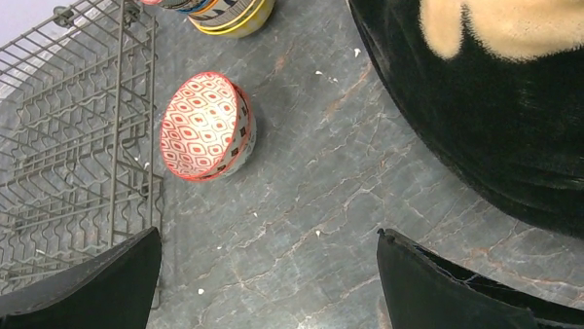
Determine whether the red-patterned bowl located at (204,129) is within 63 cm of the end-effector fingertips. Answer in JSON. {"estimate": true}
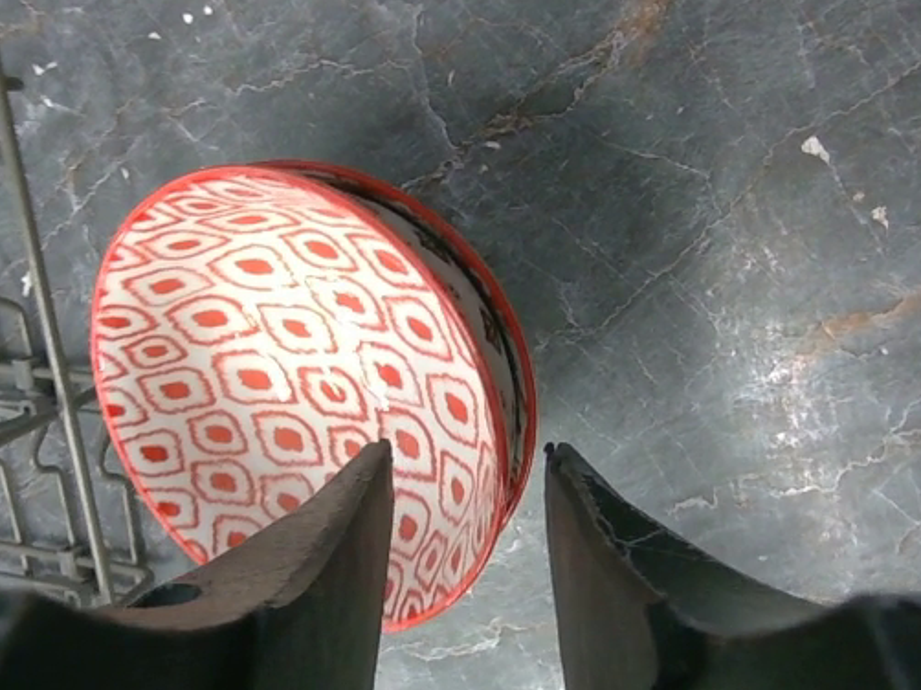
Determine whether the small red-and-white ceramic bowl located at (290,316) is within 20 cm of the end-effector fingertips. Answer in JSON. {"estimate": true}
